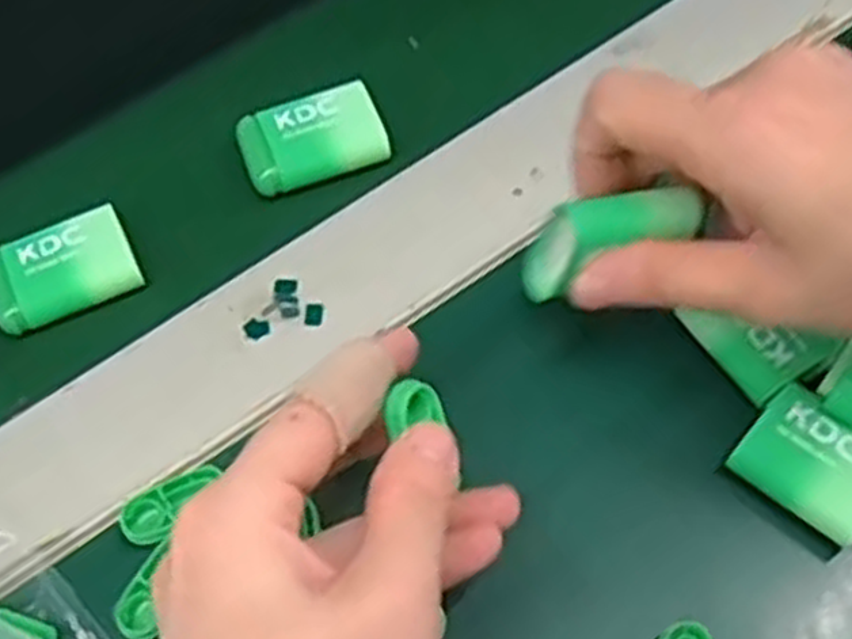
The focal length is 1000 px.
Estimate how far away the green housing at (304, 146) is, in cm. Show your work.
Opposite edges: (244, 164), (382, 119)
Physical size ≈ 5.3 cm
Apparent size = √((382 − 244)² + (164 − 119)²) = 145 px
Distance = focal length × physical size ÷ apparent size = 1000 × 5.3 ÷ 145 = 36.6 cm
